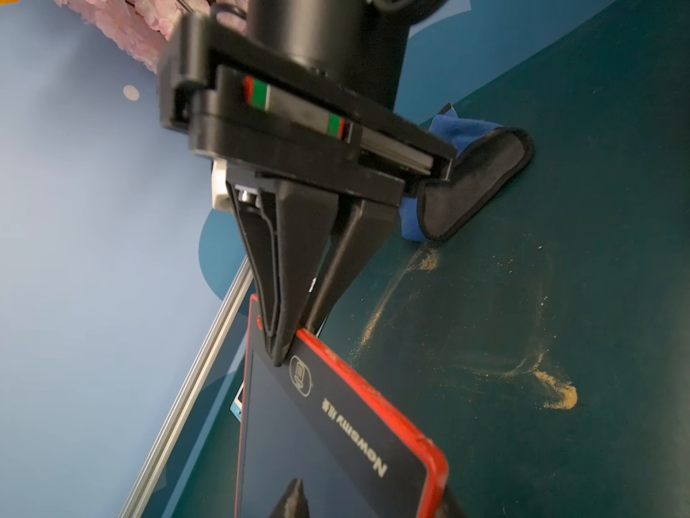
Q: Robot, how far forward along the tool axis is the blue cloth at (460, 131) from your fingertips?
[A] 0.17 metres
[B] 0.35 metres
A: B
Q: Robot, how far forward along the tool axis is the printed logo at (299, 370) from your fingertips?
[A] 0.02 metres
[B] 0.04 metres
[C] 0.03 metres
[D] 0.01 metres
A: B
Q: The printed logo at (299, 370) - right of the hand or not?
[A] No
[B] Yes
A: A
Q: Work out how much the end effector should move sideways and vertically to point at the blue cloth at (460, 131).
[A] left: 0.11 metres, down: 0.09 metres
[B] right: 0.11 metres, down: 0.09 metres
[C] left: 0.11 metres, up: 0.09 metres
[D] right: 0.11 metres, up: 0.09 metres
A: D
